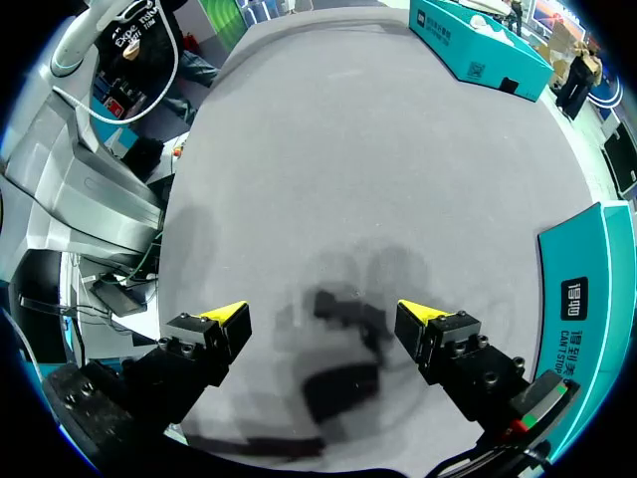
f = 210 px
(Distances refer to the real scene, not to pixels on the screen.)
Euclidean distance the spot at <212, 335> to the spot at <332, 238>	19.5 cm
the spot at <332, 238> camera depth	25.2 cm
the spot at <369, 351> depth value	20.7 cm
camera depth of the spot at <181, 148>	64.1 cm
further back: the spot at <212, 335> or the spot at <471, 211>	the spot at <471, 211>
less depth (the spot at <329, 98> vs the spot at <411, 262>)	the spot at <411, 262>
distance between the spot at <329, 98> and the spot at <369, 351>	39.3 cm
